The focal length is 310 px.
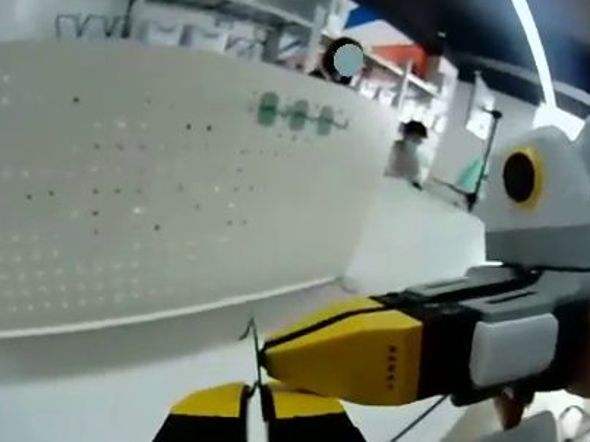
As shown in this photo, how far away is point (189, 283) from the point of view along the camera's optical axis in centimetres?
42.7

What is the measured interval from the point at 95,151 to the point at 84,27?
259.4cm

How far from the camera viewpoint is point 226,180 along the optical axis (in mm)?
389

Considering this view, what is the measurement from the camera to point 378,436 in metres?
0.32

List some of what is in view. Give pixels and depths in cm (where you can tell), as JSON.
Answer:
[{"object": "white table", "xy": [72, 391], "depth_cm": 25.2}, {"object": "thin wire", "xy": [256, 349]}, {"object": "white perforated mounting plate", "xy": [142, 179], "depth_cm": 31.8}]

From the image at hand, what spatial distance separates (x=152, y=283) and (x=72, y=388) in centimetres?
18.4

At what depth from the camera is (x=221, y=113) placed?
0.34 metres

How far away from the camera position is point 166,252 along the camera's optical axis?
379 mm

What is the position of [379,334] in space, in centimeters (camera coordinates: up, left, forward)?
(-3.1, -2.5, 8.2)

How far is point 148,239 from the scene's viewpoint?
1.167 feet

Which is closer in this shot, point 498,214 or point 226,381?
point 498,214

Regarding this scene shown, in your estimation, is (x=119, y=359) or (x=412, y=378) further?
(x=119, y=359)

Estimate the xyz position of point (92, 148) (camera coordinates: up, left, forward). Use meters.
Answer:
(0.079, 0.205, 0.267)

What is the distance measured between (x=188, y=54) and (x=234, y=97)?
0.256 ft

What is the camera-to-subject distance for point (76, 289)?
1.039ft

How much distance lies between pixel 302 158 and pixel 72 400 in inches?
17.50

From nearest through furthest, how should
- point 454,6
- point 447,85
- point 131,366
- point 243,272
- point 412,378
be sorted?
point 412,378, point 131,366, point 243,272, point 454,6, point 447,85

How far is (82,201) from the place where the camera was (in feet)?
0.93
